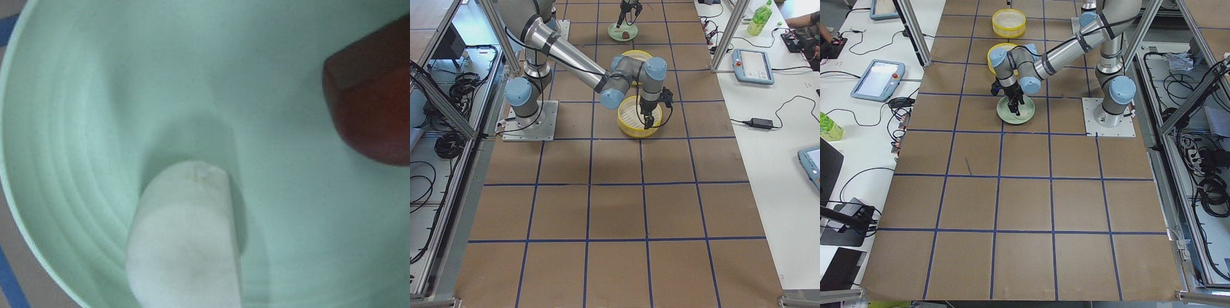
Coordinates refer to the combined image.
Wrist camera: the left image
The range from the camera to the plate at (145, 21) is 17.8 cm.
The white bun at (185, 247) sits 17.8 cm from the camera.
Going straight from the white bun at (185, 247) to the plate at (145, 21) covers 8.1 cm.
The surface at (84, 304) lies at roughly 20.3 cm from the camera.
